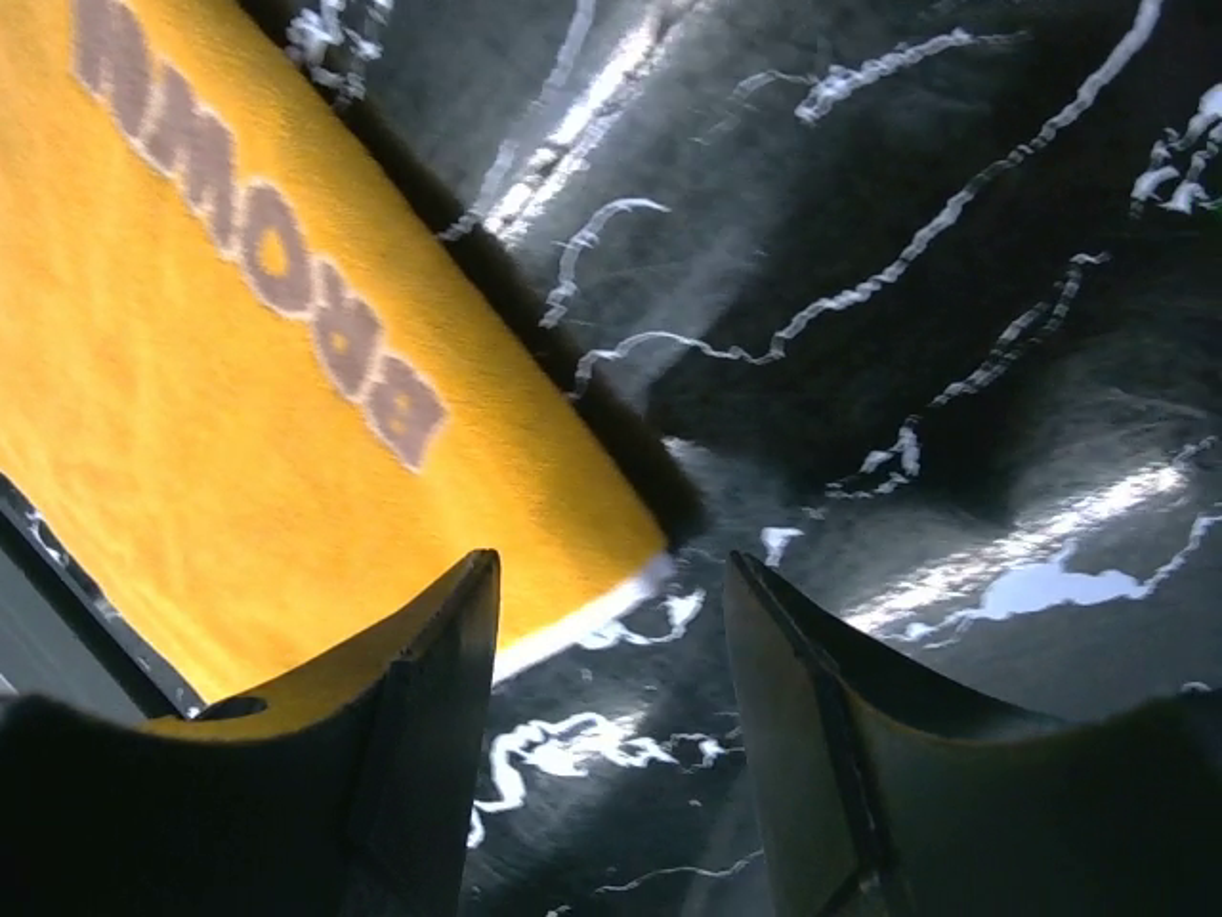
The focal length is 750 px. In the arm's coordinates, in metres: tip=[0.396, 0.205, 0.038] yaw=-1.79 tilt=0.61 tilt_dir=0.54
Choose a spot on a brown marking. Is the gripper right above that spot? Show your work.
Brown marking: at (188, 144)
Going straight down, the gripper lands at: (649, 519)
Error right in the image: about -0.124 m
Error up in the image: about 0.077 m
Image right, in the arm's axes = (cos(yaw), sin(yaw)) = (cos(-1.79), sin(-1.79)) = (-0.217, -0.976)
Image up, in the arm's axes = (-sin(yaw), cos(yaw)) = (0.976, -0.217)
Move = error right * image right + error up * image up = -0.124 * (-0.217, -0.976) + 0.077 * (0.976, -0.217) = (0.102, 0.104) m
Target = tip + move = (0.396, 0.205) + (0.102, 0.104) = (0.498, 0.309) m
Distance to move = sqrt(0.102^2 + 0.104^2) = 0.146 m
Lined up (within 0.02 m)? 0.146 >= 0.02, so no
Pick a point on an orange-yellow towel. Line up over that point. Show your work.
Orange-yellow towel: at (273, 415)
Going straight down, the gripper lands at: (649, 519)
Error right in the image: about -0.119 m
Error up in the image: about 0.004 m
Image right, in the arm's axes = (cos(yaw), sin(yaw)) = (cos(-1.79), sin(-1.79)) = (-0.217, -0.976)
Image up, in the arm's axes = (-sin(yaw), cos(yaw)) = (0.976, -0.217)
Move = error right * image right + error up * image up = -0.119 * (-0.217, -0.976) + 0.004 * (0.976, -0.217) = (0.030, 0.115) m
Target = tip + move = (0.396, 0.205) + (0.030, 0.115) = (0.426, 0.320) m
Distance to move = sqrt(0.030^2 + 0.115^2) = 0.119 m
Lined up before moving (within 0.02 m)? 0.119 >= 0.02, so no
